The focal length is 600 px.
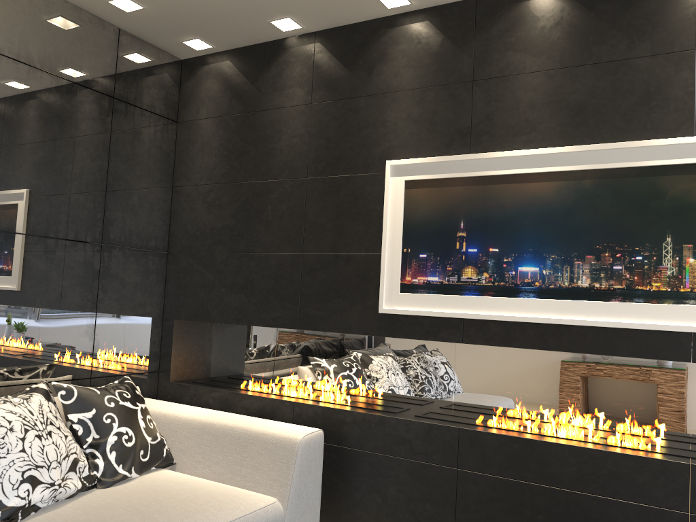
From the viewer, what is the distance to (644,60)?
2.63 meters

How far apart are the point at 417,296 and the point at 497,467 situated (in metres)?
0.89

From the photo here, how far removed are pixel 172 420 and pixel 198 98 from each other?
2047 millimetres

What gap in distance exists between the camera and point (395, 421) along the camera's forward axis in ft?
10.1

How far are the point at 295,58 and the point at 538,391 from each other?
2326mm

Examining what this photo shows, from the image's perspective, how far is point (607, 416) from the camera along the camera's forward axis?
2.74 meters

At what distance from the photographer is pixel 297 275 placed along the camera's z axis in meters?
3.44

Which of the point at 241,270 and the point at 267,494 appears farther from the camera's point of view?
the point at 241,270

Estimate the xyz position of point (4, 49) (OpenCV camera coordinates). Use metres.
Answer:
(-1.72, -1.06, 3.02)

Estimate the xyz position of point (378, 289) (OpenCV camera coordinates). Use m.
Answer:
(0.16, 0.15, 3.17)

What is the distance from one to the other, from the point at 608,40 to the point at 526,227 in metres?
0.91

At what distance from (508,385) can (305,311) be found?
1.16 meters

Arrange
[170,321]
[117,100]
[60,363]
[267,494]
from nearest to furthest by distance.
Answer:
[267,494] → [60,363] → [117,100] → [170,321]

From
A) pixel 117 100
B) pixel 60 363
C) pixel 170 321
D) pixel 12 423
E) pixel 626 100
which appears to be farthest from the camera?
pixel 170 321

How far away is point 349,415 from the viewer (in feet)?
10.5

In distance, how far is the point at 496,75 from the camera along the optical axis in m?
2.96

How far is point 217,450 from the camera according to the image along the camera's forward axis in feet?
10.1

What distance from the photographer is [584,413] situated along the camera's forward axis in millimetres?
2800

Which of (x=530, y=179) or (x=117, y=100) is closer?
(x=530, y=179)

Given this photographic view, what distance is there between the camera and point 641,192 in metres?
2.58

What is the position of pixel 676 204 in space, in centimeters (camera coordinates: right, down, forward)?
(137, -24, 251)

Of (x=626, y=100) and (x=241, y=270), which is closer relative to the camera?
(x=626, y=100)

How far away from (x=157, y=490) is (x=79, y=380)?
1064mm
